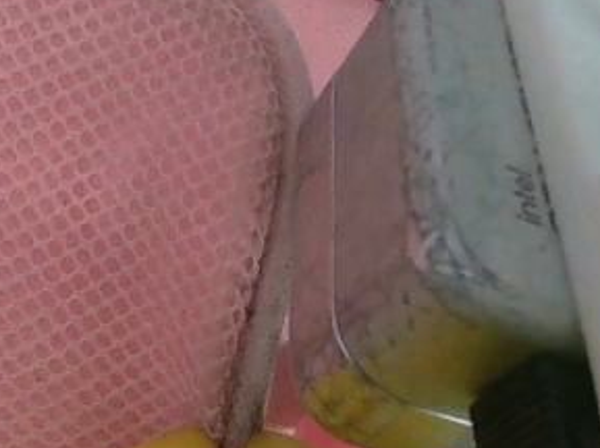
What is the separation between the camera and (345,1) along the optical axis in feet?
0.38

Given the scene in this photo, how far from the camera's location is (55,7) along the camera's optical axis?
0.292 feet

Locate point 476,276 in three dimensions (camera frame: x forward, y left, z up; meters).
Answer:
(0.056, -0.012, -0.003)

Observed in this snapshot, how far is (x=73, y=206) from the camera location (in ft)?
0.30

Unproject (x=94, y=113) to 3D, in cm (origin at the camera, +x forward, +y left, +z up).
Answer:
(9.1, 2.3, 1.3)

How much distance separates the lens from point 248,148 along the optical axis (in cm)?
9.1

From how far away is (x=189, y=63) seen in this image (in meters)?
0.09

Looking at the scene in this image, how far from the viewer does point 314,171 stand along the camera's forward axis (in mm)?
82

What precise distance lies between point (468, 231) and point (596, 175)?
0.036ft

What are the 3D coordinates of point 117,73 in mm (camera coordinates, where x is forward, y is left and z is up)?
(91, 21, 17)

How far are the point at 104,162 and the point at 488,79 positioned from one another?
4.5 centimetres

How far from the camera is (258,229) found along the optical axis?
0.09 metres

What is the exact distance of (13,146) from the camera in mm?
90

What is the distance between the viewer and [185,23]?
9.0 centimetres
